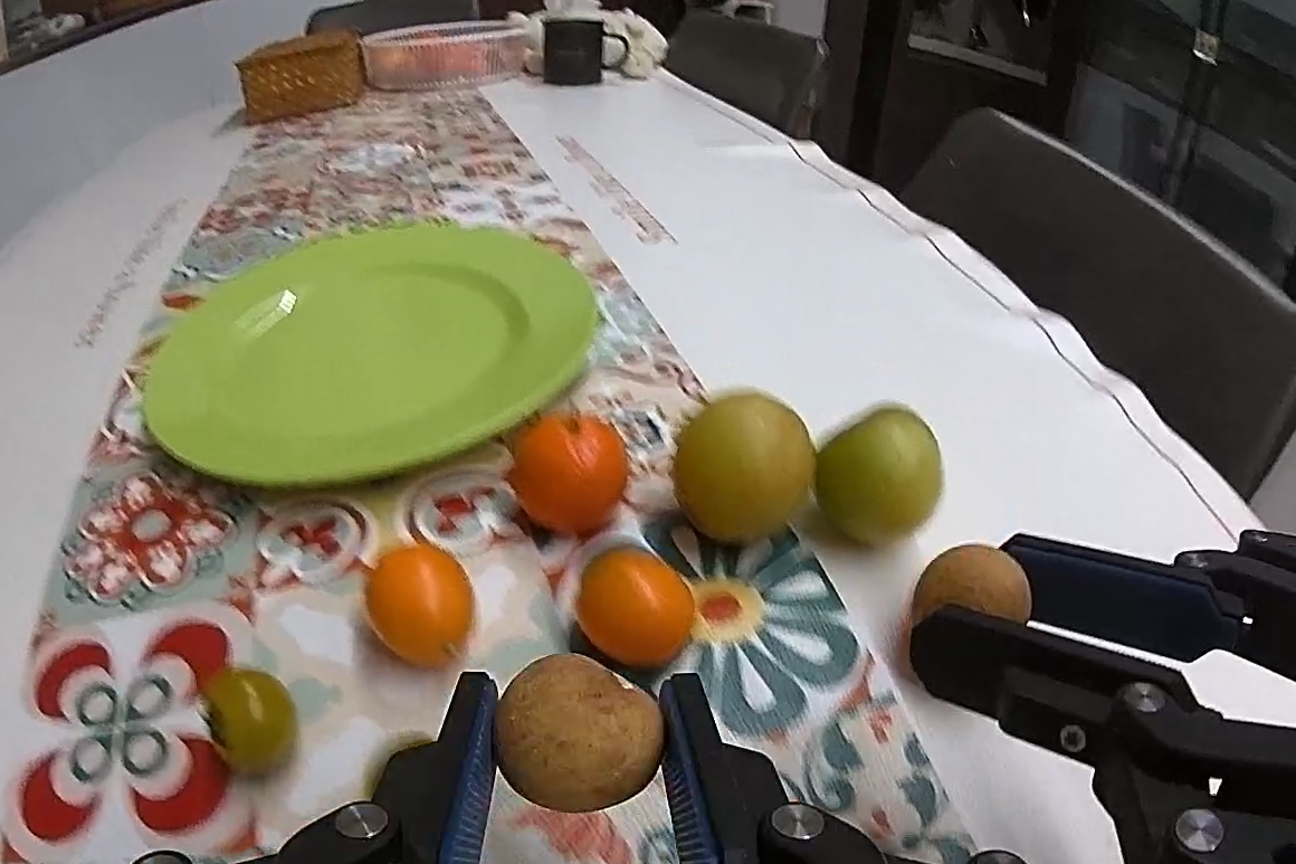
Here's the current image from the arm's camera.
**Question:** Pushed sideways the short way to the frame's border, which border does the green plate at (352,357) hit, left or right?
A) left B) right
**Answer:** A

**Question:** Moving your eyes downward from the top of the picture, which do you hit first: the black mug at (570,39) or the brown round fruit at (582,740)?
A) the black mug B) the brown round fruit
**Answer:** A

